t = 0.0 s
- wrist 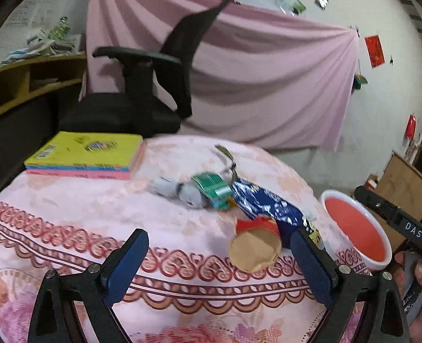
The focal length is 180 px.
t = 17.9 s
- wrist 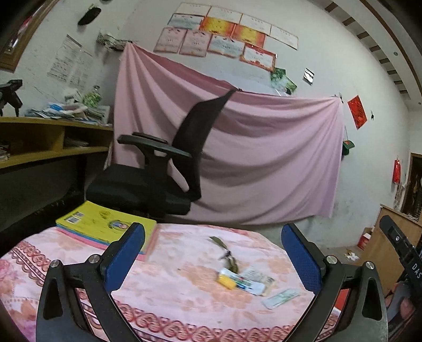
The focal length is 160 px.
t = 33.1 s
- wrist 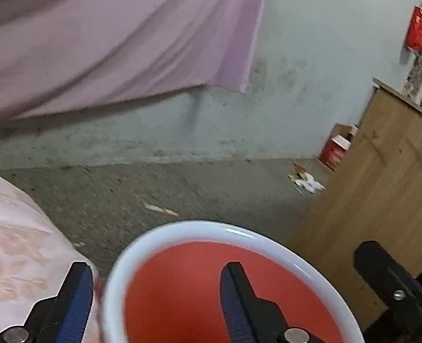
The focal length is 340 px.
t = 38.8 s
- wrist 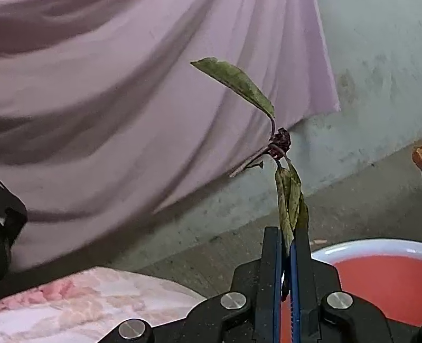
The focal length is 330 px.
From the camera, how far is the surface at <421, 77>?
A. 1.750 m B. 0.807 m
A. 1.750 m
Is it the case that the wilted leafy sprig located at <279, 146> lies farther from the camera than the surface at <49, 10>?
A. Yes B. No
B. No
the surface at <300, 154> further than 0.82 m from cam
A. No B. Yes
B. Yes
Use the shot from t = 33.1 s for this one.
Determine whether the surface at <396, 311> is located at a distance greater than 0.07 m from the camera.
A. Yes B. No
A. Yes
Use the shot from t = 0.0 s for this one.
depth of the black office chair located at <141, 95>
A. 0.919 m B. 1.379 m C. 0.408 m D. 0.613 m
C. 0.408 m
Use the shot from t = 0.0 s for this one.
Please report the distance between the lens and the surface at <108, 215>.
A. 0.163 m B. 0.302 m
A. 0.163 m
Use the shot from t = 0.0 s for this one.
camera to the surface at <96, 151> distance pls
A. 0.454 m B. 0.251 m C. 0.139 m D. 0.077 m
B. 0.251 m
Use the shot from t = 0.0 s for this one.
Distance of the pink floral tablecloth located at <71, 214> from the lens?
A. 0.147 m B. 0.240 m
A. 0.147 m
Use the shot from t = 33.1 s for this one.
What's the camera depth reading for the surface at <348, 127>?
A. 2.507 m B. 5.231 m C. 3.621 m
A. 2.507 m
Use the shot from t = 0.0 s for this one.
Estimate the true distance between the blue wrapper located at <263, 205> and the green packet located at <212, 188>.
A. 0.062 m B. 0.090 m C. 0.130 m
A. 0.062 m
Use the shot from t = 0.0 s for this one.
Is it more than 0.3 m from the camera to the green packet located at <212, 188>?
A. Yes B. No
B. No
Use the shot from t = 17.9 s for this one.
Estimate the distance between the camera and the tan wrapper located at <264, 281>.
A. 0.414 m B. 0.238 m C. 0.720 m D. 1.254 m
B. 0.238 m
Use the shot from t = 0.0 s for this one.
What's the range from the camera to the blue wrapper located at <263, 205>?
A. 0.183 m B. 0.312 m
A. 0.183 m
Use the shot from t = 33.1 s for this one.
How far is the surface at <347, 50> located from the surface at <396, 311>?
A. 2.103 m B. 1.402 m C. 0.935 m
A. 2.103 m
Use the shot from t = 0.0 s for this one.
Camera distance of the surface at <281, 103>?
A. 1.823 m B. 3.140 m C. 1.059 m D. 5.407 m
C. 1.059 m
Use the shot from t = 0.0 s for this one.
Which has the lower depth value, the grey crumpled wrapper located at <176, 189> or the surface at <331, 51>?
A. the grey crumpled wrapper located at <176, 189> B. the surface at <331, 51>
A. the grey crumpled wrapper located at <176, 189>
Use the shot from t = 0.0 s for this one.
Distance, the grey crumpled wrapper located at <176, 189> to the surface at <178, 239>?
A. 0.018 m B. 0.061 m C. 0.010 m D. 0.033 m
B. 0.061 m
